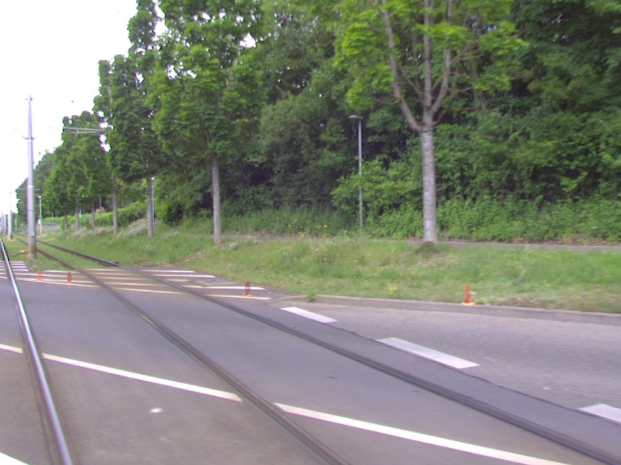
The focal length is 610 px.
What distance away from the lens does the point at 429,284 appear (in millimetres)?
9854

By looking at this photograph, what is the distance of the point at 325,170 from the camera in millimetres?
23929

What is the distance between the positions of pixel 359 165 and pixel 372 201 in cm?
150

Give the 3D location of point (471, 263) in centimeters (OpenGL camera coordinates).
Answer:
(270, -50, -1030)

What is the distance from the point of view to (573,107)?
58.1 feet

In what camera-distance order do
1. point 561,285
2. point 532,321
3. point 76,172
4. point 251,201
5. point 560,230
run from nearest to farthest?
point 532,321
point 561,285
point 560,230
point 251,201
point 76,172

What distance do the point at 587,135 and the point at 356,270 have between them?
23.5ft

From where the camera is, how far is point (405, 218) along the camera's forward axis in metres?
18.9

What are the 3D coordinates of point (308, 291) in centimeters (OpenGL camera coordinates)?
(-4, -99, -1054)

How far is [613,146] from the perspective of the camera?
46.0 ft

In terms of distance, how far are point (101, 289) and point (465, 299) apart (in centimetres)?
813

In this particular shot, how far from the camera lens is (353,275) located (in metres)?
11.7

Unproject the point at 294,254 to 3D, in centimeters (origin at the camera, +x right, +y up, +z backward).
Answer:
(-40, -52, -1508)

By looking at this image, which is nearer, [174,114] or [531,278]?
[531,278]

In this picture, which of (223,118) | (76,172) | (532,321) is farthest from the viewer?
(76,172)

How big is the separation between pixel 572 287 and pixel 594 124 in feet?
23.6

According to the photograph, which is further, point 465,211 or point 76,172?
point 76,172

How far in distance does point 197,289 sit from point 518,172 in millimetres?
9169

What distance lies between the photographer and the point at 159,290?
12738mm

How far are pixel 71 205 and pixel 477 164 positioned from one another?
46072 millimetres

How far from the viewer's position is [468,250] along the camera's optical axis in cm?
1217

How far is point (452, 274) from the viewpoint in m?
10.4
